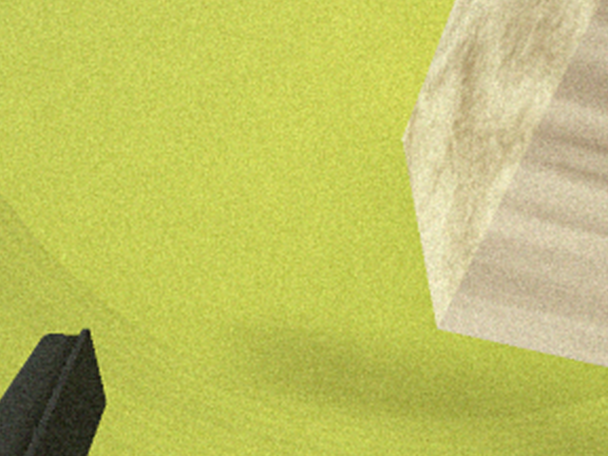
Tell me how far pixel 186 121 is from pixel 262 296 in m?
0.033

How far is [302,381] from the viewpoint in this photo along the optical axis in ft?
0.420

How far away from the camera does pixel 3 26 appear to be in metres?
0.093

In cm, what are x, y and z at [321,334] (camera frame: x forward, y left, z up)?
(12.2, -0.3, -1.9)

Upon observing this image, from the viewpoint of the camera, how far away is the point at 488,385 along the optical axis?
12.7cm

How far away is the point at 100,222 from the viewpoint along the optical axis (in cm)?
11.0

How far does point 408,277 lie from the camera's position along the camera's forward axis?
0.374 ft

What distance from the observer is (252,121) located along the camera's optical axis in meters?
0.099

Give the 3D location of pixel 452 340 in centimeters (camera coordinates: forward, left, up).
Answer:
(12.1, -2.6, -2.0)

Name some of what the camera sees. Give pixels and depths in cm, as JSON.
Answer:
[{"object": "plate", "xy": [231, 193], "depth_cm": 10.6}]

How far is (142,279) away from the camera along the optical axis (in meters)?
0.116

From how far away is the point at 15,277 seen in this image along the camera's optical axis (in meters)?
0.114
